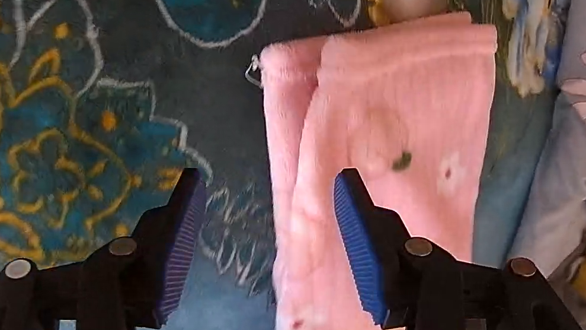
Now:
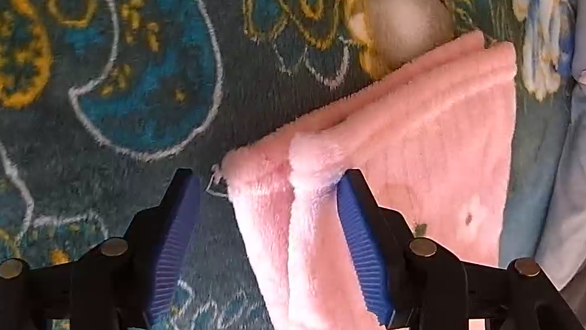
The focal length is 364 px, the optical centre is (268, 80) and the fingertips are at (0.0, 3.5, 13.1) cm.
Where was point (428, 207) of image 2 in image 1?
[413, 139]
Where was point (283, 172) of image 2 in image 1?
[306, 67]
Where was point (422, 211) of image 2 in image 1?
[408, 141]
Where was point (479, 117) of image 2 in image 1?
[461, 75]
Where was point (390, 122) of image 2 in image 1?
[389, 56]
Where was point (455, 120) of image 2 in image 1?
[440, 70]
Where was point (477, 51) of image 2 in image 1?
[464, 24]
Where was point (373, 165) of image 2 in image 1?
[372, 84]
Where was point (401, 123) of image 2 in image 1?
[396, 58]
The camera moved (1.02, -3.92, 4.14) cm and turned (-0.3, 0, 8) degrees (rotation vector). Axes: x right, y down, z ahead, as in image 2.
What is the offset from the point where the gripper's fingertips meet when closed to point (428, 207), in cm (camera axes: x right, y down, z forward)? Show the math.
Match in image 1: (413, 139)
Lens distortion: too large to triangulate
Depth by eye ~ 15.8 cm
Right of the camera ~ 7.8 cm
Down from the camera ~ 6.2 cm
From the fingertips = (right, down, depth) - fingertips = (7.8, 6.2, 15.8) - (0.0, 3.5, 13.1) = (7.8, 2.7, 2.7) cm
Between the fingers? no
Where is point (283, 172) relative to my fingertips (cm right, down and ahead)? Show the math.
Match in image 1: (306, 67)
Lens distortion: small
Corrected for the turn = (306, 67) rotated by (0.3, 0, -8) degrees = (304, 60)
Disparity in y = 60 - 172 = -112 px
Pixels from centre = 60 - 80 = -20 px
Depth = (focal length * move down - pixels from centre * move ahead) / disparity = (364 * (-3.92) - (-20) * 4.14) / (-112) = (-1426.88 - (-82.8)) / (-112) = -1344.08 / (-112) = 12.0 cm
Right of the camera = (x - centre x) * depth / focal length = (283 - 268) * 12.0 / 364 = 0.5 cm
Down from the camera = (y - centre y) * depth / focal length = (172 - 80) * 12.0 / 364 = 3.0 cm
From the fingertips = (right, down, depth) - fingertips = (0.5, 3.0, 12.0) - (0.0, 3.5, 13.1) = (0.5, -0.5, -1.1) cm
Between the fingers? yes
